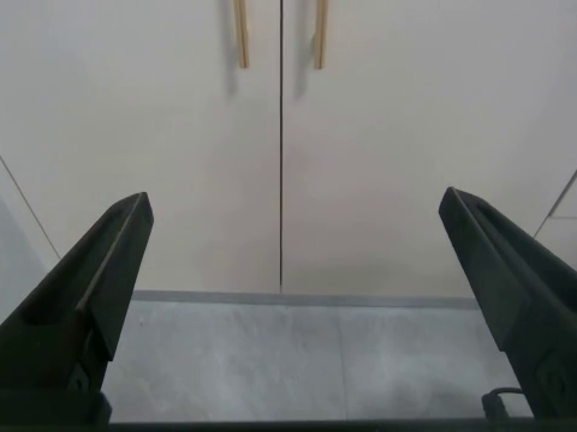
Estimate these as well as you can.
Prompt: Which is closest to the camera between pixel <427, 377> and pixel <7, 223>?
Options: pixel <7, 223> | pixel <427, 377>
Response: pixel <7, 223>

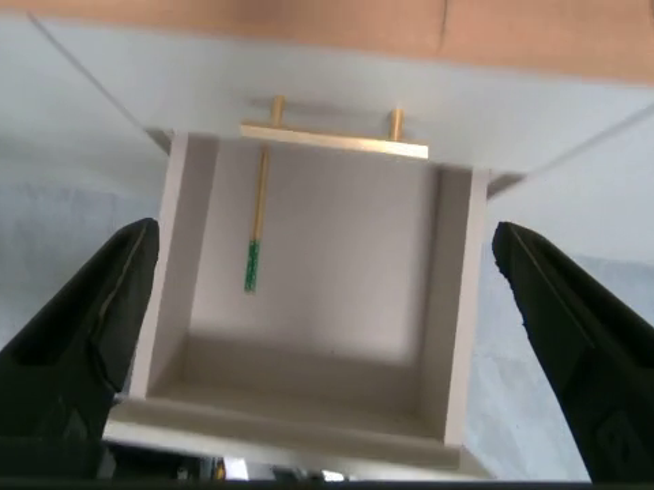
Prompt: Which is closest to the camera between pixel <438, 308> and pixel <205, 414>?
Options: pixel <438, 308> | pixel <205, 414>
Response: pixel <205, 414>

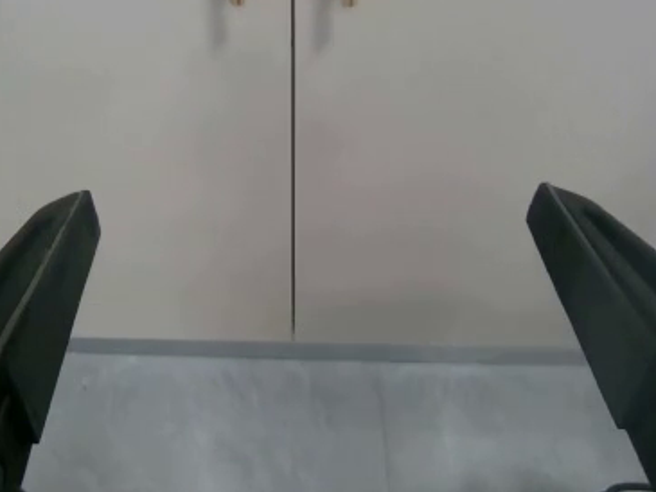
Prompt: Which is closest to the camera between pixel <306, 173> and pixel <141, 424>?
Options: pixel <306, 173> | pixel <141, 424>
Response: pixel <306, 173>

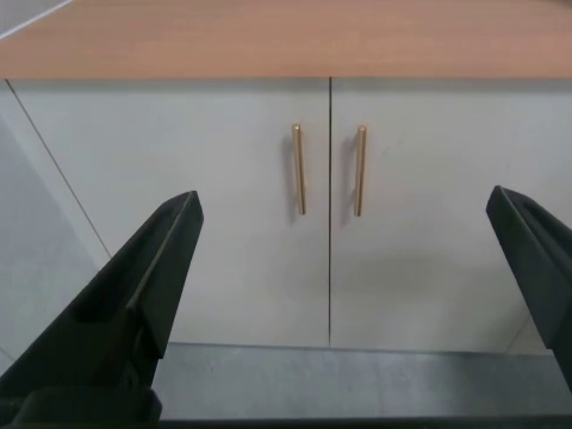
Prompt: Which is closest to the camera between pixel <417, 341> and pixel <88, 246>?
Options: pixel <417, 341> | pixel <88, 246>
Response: pixel <88, 246>

